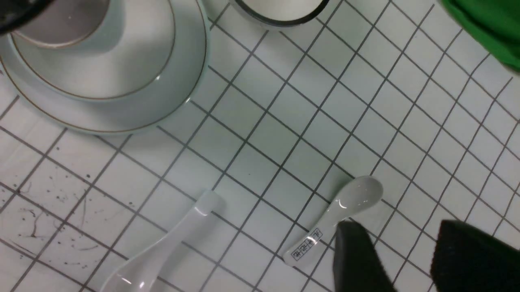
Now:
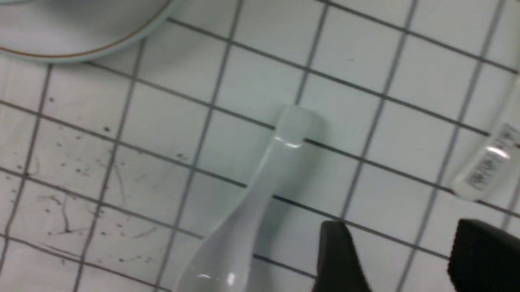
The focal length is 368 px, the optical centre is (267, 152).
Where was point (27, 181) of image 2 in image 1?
[16, 196]
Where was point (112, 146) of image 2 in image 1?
[88, 187]
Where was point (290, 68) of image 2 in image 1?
[215, 169]
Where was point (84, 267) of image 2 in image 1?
[36, 263]
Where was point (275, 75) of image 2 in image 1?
[204, 170]
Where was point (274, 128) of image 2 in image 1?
[195, 200]
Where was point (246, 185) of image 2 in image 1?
[167, 231]
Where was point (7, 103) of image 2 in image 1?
[23, 141]
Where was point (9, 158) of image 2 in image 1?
[10, 178]
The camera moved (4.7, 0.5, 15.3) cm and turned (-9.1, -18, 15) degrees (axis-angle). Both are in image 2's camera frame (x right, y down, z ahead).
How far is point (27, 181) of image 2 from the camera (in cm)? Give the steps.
In image 1: (16, 196)
Lens distortion: small
Corrected for the turn = (16, 196) rotated by (9.1, 18, -15) degrees = (170, 176)
Parallax in x = 170 − 27 = 143 px
Pixels from centre = 170 − 267 = -97 px
Depth = (focal length × move right − pixels from centre × move ahead) ÷ parallax = (368 × 4.7 − (-97) × 15.3) ÷ 143 = (1729.6 − (-1484.1)) ÷ 143 = 3213.7 ÷ 143 = 22.5 cm
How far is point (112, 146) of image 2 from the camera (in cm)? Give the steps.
In image 1: (88, 187)
Lens distortion: small
Corrected for the turn = (88, 187) rotated by (9.1, 18, -15) degrees = (222, 155)
Parallax in x = 222 − 112 = 110 px
Pixels from centre = 222 − 267 = -45 px
Depth = (focal length × move right − pixels from centre × move ahead) ÷ parallax = (368 × 4.7 − (-45) × 15.3) ÷ 110 = (1729.6 − (-688.5)) ÷ 110 = 2418.1 ÷ 110 = 22.0 cm
